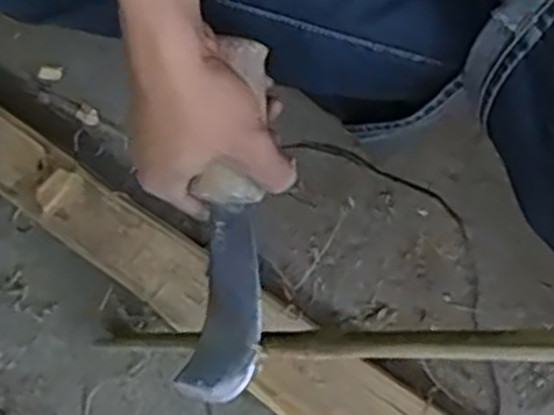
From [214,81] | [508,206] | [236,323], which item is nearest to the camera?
[214,81]

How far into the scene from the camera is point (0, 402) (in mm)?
676

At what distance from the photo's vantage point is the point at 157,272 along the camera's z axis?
0.65 m

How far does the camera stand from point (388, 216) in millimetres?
651

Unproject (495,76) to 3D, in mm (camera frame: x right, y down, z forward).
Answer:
(145, -87, 534)

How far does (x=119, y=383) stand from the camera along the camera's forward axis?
0.67m

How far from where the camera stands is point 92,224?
25.68 inches

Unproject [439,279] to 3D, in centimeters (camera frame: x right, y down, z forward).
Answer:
(12.7, 5.4, 64.5)

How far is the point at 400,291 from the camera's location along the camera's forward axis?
647mm

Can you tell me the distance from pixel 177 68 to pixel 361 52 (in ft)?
0.54

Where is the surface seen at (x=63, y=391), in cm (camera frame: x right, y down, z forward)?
(-16.1, 13.8, 67.5)

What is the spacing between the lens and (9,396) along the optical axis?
0.68m

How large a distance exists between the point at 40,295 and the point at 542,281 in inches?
15.26

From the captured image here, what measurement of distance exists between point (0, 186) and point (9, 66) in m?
0.10

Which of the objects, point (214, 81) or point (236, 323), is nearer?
point (214, 81)

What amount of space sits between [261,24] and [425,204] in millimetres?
204

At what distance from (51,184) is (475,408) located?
1.187ft

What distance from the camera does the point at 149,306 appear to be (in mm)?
650

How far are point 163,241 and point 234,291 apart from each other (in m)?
0.14

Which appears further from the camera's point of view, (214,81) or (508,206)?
(508,206)

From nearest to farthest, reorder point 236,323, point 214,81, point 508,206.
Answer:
point 214,81 < point 236,323 < point 508,206

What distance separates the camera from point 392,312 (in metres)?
0.65
